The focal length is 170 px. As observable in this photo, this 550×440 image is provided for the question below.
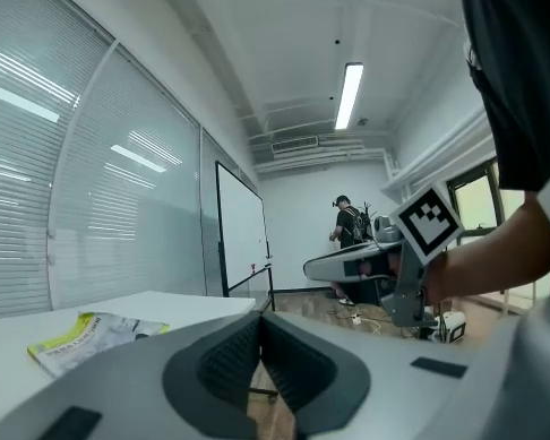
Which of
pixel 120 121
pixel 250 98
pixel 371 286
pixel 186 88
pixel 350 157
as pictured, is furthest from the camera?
pixel 350 157

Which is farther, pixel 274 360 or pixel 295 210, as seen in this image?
pixel 295 210

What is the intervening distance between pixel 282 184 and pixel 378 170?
2.113 m

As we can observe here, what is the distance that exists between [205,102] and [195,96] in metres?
0.219

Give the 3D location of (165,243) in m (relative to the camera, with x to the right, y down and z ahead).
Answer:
(-0.685, 0.148, 0.940)

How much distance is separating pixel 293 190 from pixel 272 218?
75.4 cm

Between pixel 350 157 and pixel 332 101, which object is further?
pixel 350 157

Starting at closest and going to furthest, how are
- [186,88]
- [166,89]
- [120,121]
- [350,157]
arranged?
[120,121], [166,89], [186,88], [350,157]

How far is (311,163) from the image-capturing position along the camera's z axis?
339.4cm

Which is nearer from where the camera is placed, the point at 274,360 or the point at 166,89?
the point at 274,360

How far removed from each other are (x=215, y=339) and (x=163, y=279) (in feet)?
3.504

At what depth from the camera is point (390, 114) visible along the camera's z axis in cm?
272.6

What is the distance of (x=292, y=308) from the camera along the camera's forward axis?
8.205ft

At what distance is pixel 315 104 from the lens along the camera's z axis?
2.668m

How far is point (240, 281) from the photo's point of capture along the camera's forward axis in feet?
3.881

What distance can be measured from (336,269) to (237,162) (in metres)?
2.556

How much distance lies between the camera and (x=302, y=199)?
139.65 inches

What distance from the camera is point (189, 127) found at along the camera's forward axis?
134.6cm

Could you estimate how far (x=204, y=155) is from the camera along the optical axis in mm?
1577

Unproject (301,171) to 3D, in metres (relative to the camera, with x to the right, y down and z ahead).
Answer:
(0.582, -1.052, 3.631)

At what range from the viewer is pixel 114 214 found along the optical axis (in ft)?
2.026

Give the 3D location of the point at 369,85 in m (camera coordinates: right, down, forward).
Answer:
(1.522, -2.101, 2.143)

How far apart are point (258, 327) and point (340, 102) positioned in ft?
8.745
